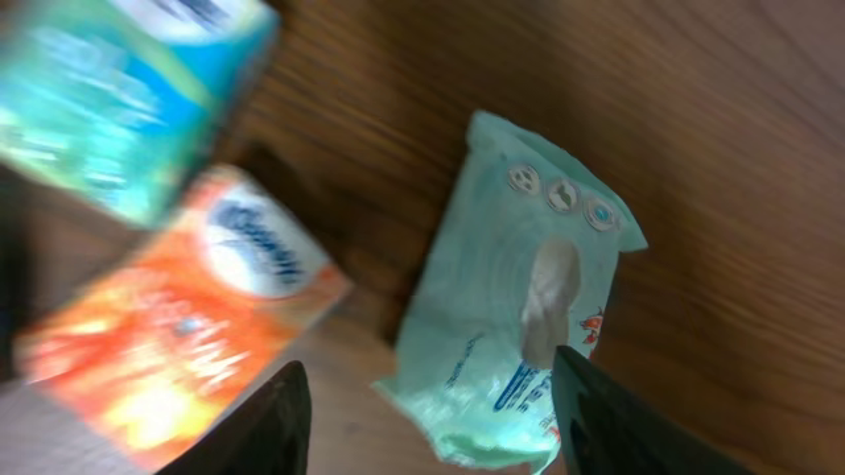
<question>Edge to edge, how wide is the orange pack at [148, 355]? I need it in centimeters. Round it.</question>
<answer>I'd estimate 5 cm.</answer>
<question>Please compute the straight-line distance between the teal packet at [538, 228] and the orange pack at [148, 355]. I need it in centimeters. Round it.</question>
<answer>About 12 cm.</answer>
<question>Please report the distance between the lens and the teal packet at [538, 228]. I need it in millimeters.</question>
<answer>About 144 mm.</answer>
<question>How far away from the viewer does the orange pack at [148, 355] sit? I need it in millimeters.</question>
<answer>That's 113 mm.</answer>
